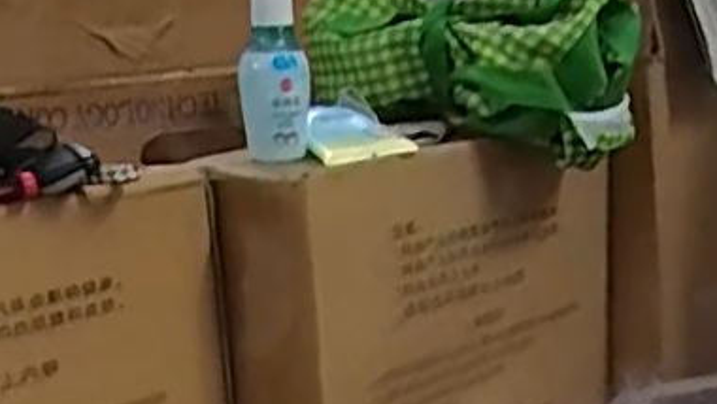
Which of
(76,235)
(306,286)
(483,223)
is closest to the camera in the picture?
(76,235)

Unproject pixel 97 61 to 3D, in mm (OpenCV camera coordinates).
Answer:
(-186, -100, 792)

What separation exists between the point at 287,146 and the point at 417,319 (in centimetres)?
12.5

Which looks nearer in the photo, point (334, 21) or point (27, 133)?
point (27, 133)

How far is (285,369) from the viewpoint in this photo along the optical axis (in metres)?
0.63

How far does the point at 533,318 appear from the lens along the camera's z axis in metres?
0.73

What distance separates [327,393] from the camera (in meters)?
0.63

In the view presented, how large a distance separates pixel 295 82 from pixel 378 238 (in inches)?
3.89

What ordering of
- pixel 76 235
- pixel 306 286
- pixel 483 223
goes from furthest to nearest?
pixel 483 223 → pixel 306 286 → pixel 76 235

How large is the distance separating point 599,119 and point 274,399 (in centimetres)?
24.7

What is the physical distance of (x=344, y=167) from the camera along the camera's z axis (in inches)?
23.74

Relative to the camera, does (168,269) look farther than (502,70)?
No

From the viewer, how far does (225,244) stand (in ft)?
2.07

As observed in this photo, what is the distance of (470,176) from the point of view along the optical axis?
679 mm

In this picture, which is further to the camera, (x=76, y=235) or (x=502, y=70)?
(x=502, y=70)

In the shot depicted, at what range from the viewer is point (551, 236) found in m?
0.73

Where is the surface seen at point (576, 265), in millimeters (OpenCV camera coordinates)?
(144, 42, 754)

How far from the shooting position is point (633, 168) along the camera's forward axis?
2.436 feet

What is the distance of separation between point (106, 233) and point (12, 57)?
276mm

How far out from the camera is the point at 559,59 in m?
0.66

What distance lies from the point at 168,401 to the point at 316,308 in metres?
0.10

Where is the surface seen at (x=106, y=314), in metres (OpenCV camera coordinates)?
(-0.130, 0.058, 0.574)

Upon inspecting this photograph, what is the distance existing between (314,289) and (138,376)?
10.5 cm
